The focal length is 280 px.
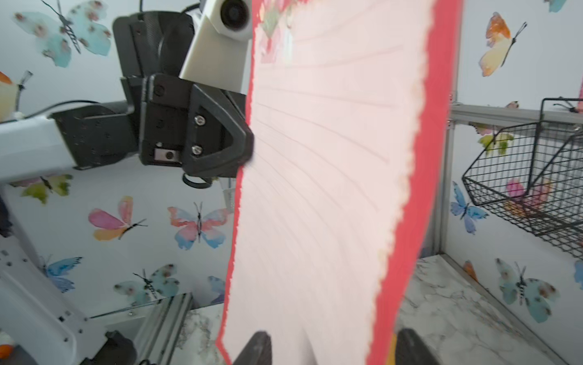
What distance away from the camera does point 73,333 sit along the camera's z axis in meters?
0.410

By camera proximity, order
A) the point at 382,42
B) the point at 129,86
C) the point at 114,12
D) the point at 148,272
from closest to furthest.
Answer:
the point at 382,42 → the point at 129,86 → the point at 114,12 → the point at 148,272

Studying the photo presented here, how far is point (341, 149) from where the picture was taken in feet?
0.263

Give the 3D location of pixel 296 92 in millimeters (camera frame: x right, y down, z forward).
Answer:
(3, -35, 117)

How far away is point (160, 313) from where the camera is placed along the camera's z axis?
0.719 meters

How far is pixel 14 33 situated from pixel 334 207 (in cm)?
75.6

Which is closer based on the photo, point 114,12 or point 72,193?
point 114,12

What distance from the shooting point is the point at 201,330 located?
0.651 metres

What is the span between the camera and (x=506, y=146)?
0.502 metres

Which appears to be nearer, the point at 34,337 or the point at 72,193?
the point at 34,337

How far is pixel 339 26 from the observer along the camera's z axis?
3.23 inches

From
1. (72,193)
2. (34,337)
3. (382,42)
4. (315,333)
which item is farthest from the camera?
(72,193)

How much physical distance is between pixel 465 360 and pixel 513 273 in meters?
0.203

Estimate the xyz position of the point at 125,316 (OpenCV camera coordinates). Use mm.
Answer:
(-400, 308, 727)

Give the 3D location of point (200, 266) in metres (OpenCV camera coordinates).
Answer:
(-0.236, 0.208, 0.764)

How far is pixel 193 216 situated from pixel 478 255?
2.339 ft

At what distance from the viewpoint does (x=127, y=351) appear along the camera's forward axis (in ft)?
1.533

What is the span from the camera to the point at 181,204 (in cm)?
71.5

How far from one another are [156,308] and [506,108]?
0.905 meters

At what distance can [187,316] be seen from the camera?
2.288ft

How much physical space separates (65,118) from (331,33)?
0.285 m

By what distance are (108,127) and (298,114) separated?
233 millimetres
